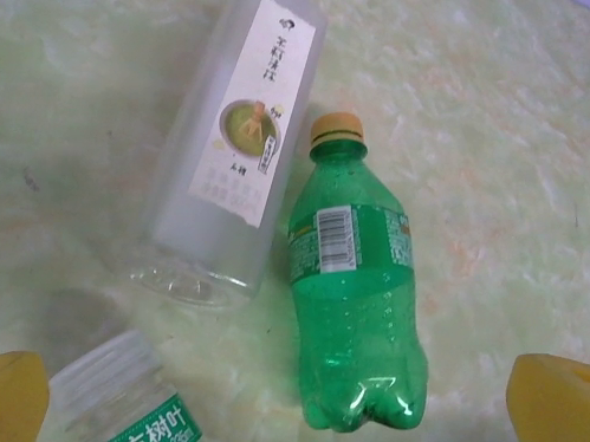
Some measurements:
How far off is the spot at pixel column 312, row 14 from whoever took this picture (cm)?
25.0 cm
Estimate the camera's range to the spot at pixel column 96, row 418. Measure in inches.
6.3 in
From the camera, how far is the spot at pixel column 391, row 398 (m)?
0.201 m
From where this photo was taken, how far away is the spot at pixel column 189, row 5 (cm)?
28.2 cm
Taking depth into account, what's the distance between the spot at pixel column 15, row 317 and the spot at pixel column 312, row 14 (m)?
0.207 m
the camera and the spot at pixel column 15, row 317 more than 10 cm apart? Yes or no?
yes
